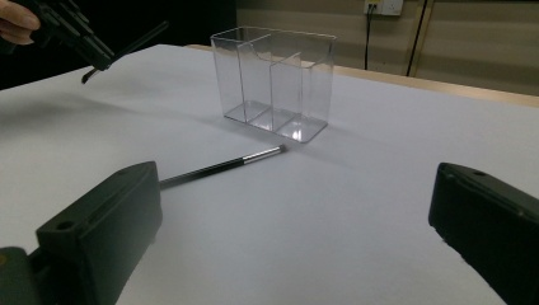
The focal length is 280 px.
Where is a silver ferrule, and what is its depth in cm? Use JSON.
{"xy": [258, 155], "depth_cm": 28.1}
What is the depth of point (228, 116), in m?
0.356
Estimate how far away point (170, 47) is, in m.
0.663
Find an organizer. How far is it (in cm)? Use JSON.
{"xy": [273, 62], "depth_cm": 26.9}
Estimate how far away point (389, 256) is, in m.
0.186
